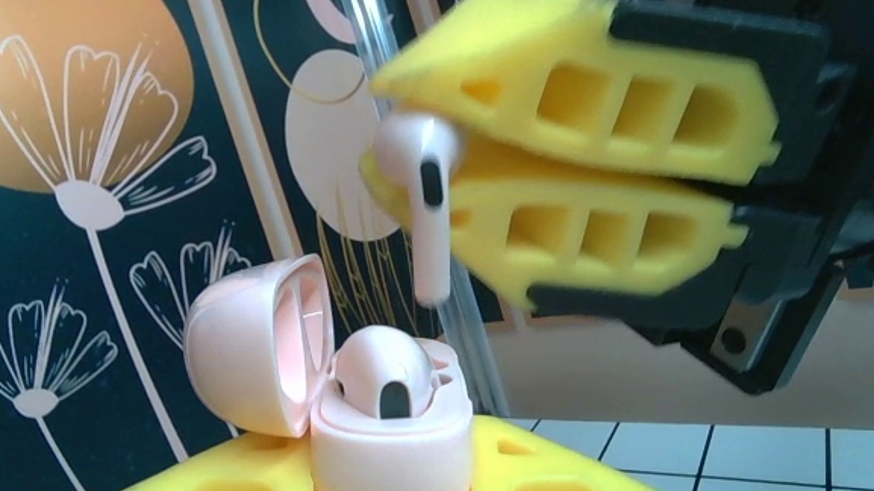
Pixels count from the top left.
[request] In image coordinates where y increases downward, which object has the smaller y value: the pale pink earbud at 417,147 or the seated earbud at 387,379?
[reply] The pale pink earbud
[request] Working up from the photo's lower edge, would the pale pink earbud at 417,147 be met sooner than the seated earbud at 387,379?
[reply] No
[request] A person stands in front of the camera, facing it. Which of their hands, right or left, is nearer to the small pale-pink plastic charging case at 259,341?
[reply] Right
